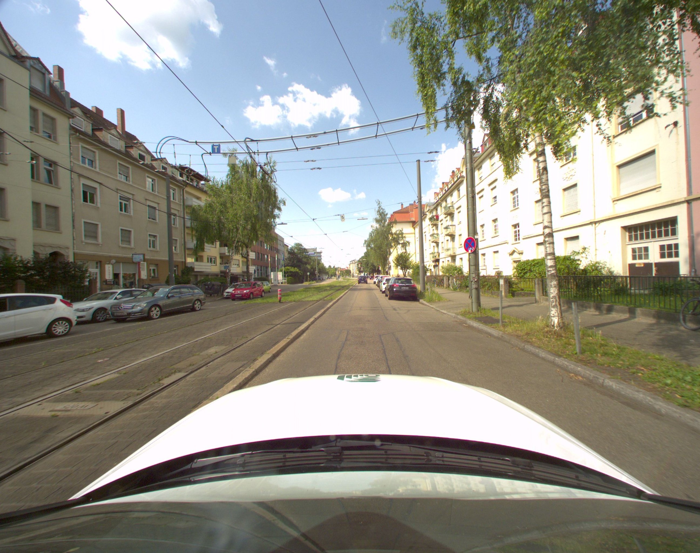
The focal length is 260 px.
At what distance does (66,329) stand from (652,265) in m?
23.7

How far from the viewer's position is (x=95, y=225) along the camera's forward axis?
2323 centimetres

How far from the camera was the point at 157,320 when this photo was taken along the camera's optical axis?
33.8ft

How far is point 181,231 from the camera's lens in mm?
33872

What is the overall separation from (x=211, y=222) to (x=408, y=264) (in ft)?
149

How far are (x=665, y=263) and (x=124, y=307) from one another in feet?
77.5

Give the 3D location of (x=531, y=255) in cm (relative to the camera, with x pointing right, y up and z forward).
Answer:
(1407, 157, 2092)

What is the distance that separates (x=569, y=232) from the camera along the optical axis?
55.4ft

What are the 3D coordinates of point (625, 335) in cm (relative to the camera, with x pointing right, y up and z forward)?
(586, -129, 566)

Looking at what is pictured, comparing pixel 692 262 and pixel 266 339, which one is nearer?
pixel 266 339

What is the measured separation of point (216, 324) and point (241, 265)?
147 ft

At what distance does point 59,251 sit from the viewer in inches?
799

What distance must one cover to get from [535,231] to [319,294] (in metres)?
17.5

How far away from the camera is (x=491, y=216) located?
27202mm

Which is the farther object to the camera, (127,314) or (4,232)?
(4,232)

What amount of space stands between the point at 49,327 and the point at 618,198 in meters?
24.2

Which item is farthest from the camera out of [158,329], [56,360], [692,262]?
[692,262]

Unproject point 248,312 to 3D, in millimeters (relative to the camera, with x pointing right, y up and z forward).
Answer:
(-4674, -1634, 11526)

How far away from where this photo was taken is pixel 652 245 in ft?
40.4

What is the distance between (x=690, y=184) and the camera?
10543 mm

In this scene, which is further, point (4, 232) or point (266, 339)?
point (4, 232)

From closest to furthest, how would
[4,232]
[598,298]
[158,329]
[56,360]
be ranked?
[56,360] < [158,329] < [598,298] < [4,232]

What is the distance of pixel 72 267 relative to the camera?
52.5 feet
